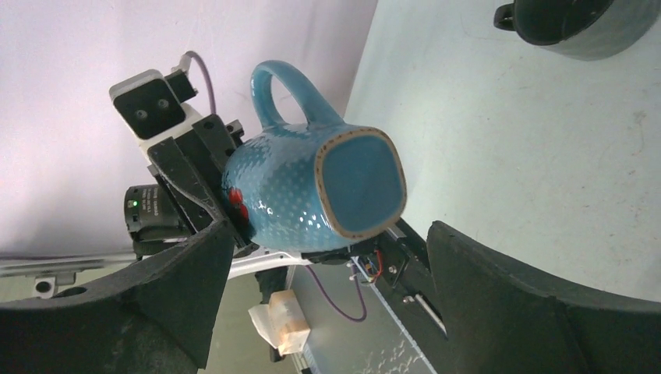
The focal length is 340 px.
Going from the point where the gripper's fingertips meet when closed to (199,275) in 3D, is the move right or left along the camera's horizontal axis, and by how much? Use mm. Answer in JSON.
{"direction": "left", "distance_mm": 41}

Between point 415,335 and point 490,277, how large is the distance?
20.31 inches

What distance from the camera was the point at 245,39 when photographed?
0.665m

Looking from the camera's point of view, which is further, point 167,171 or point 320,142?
point 167,171

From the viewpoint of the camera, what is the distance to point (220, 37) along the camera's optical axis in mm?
644

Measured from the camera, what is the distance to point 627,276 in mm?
315

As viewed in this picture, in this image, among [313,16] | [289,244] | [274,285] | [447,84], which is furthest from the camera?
[274,285]

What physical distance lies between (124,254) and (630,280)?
2.884 ft

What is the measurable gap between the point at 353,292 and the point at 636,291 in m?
0.487

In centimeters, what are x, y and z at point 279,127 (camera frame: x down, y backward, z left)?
(-3.4, -19.3, 3.1)

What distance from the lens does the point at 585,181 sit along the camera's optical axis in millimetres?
345

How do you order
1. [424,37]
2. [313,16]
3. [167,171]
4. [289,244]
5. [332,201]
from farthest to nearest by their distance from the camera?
1. [313,16]
2. [424,37]
3. [167,171]
4. [289,244]
5. [332,201]

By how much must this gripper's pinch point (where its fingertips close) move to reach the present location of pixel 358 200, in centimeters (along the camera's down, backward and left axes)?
(-1.1, -0.1, -1.3)

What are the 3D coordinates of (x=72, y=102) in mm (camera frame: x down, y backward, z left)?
(-150, -588, 462)

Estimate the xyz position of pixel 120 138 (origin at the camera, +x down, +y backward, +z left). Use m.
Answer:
(-0.096, -0.650, 0.416)

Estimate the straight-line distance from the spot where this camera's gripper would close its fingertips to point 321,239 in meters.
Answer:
0.009

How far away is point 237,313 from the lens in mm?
1077

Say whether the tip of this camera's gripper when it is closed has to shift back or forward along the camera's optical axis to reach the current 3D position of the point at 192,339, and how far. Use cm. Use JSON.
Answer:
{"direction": "back", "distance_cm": 4.6}

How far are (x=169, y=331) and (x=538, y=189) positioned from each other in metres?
0.412

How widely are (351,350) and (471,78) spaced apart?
0.583m

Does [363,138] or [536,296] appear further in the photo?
[363,138]

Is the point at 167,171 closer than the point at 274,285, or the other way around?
the point at 167,171

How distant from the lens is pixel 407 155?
22.83 inches

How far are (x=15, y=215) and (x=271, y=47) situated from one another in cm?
59.2

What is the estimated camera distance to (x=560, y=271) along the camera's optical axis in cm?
36.4

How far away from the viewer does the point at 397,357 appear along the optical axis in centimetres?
58.7

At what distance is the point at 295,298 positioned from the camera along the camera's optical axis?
37.33 inches
